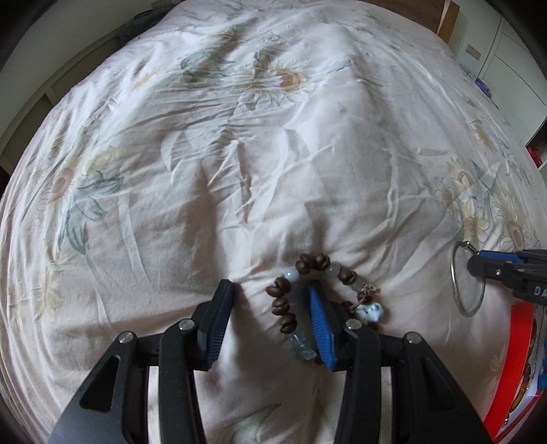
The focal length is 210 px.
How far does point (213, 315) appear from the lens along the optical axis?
8.0 cm

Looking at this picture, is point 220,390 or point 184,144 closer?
point 220,390

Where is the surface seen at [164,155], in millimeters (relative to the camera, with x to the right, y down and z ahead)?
(-83, -58, 141)

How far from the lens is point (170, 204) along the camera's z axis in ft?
0.403

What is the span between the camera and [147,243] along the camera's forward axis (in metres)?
0.112

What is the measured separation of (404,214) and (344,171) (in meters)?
0.052

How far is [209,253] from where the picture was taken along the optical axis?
114 mm

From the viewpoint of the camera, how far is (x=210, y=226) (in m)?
0.120

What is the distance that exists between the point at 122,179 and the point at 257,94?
0.151 m

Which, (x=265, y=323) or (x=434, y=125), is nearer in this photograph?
(x=265, y=323)

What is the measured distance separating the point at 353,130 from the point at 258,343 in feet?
0.480

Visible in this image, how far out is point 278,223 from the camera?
10.9cm

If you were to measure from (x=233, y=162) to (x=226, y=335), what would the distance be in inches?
4.24

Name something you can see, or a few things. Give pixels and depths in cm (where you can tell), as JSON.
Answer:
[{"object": "red box", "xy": [513, 368]}, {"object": "beaded bracelet", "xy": [283, 309]}, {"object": "bed", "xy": [259, 191], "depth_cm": 12.3}]

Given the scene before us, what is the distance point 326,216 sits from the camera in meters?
0.108

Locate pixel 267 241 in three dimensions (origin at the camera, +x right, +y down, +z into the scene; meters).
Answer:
(-0.001, 0.006, 0.105)

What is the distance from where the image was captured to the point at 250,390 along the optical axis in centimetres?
8.0

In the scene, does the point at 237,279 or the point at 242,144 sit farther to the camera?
the point at 242,144
